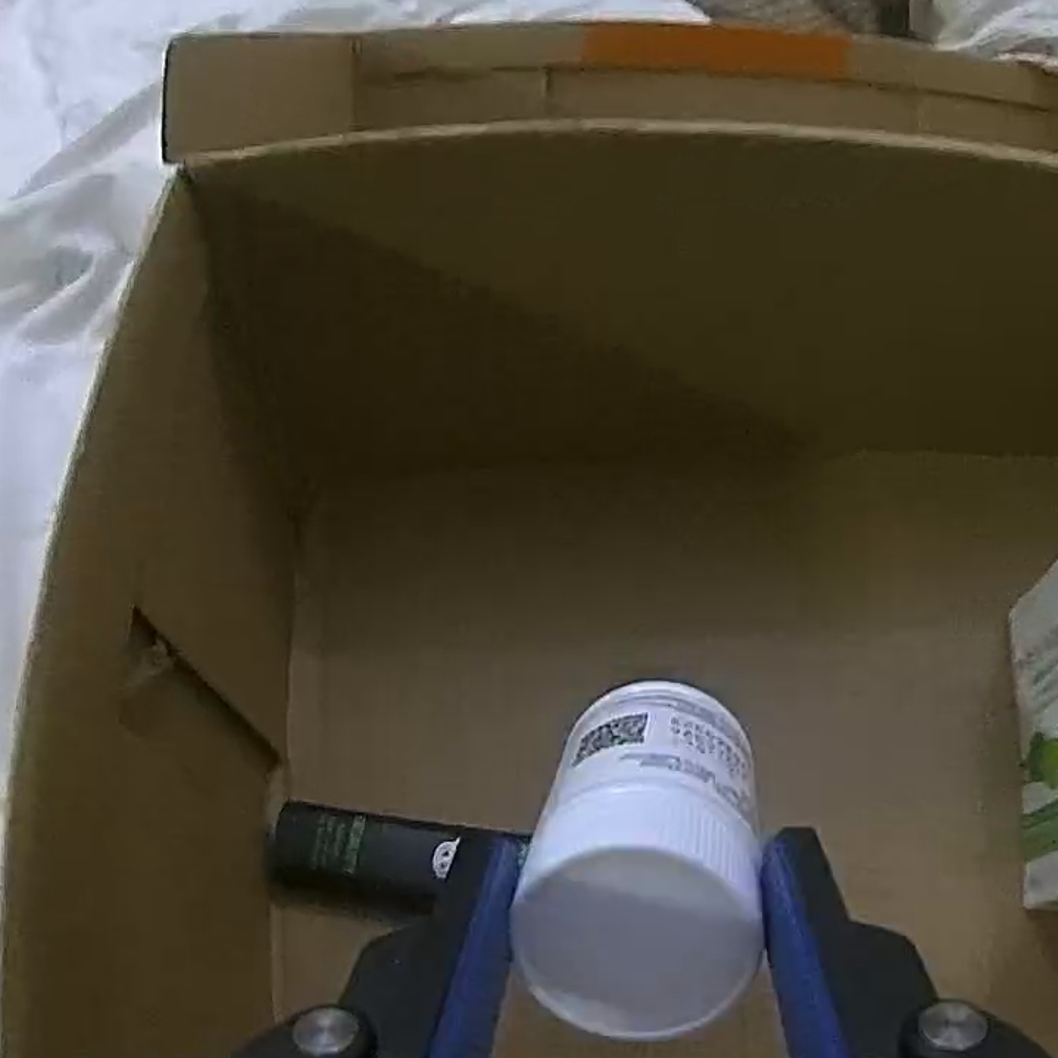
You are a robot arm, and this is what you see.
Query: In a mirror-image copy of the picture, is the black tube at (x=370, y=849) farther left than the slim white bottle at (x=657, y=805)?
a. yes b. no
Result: b.
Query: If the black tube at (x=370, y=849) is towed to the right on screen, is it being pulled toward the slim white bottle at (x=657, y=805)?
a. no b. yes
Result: b.
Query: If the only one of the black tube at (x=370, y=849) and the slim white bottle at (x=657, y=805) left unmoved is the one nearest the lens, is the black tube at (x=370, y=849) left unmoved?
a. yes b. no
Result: b.
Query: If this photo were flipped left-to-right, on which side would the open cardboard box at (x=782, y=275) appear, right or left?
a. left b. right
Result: a.
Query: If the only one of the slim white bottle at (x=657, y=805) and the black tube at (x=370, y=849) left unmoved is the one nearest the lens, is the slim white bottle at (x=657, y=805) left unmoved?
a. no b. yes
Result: b.
